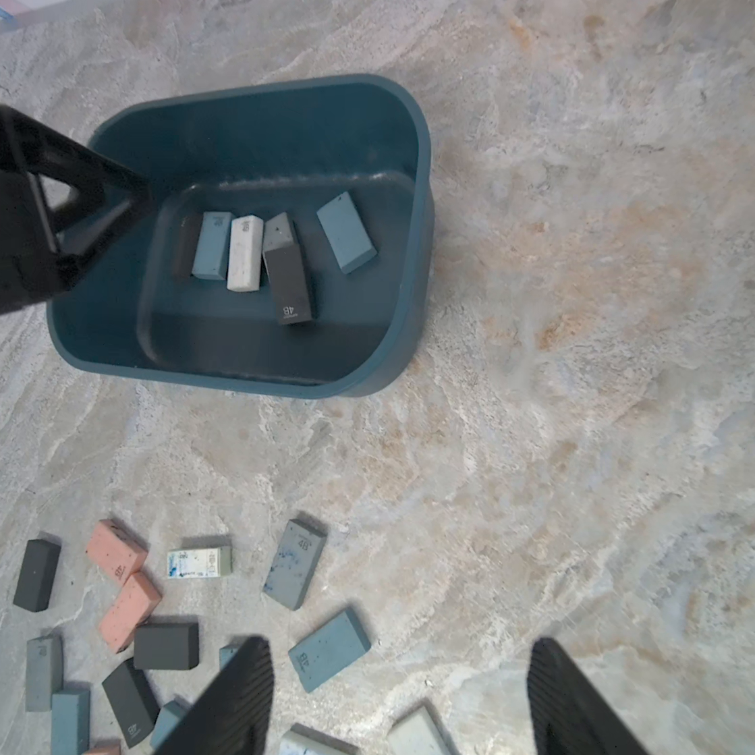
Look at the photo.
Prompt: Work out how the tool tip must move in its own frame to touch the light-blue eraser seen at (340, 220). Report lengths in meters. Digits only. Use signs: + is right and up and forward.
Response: (-0.044, 0.056, 0.248)

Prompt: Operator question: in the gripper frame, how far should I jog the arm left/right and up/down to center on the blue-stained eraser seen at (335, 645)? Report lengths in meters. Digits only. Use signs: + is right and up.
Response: (-0.040, -0.142)

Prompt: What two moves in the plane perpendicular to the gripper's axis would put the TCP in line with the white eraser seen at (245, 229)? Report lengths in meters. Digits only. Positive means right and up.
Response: (-0.108, 0.050)

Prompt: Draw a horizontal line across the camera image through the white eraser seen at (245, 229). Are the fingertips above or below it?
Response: below

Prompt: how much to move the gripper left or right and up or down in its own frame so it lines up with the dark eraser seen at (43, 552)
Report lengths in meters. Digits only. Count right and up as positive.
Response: (-0.268, -0.153)

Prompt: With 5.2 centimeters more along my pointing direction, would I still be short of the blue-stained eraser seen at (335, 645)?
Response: yes

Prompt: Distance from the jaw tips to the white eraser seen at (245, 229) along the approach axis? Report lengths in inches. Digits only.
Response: 10.1

